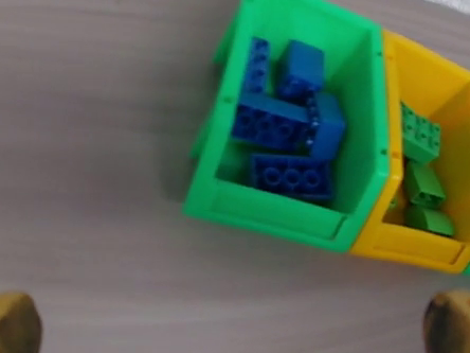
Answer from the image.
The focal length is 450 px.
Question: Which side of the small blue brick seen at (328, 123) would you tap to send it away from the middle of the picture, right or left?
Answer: Left

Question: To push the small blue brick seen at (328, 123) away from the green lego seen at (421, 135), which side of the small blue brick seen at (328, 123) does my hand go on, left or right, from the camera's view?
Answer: Right

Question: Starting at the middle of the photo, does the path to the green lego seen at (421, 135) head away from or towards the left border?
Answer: Away from

